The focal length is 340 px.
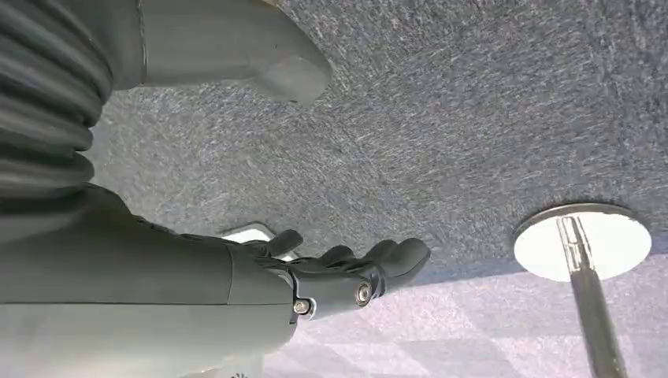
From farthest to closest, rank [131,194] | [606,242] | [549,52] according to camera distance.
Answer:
[131,194]
[606,242]
[549,52]

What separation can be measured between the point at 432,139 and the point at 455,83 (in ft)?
0.471

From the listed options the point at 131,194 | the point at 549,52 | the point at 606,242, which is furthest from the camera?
the point at 131,194

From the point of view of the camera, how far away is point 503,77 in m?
0.636

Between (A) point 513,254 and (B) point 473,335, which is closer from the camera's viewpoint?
(A) point 513,254

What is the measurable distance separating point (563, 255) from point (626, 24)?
0.568 m

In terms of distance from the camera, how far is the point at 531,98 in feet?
2.147

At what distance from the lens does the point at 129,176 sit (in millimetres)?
1084

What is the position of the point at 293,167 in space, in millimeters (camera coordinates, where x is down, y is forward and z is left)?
(-64, 913, 110)

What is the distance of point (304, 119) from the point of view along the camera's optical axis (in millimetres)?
790

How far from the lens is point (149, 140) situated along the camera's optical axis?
0.945 meters

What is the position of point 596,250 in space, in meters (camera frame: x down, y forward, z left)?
(0.149, 0.846, -0.657)

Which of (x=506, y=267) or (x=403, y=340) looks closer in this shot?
(x=506, y=267)

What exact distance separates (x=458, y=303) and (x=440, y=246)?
344mm

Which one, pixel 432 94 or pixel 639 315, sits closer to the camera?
pixel 432 94

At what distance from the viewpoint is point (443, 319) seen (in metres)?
1.342

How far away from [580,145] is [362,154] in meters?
0.462

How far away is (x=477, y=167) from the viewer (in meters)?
0.794

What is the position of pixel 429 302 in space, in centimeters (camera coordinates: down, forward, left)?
(41.6, 126.9, -35.4)

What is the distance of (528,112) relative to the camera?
2.216ft

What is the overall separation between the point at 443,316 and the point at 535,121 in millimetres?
901

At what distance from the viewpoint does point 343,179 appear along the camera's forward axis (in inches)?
35.92

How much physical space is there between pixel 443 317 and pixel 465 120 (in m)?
0.909
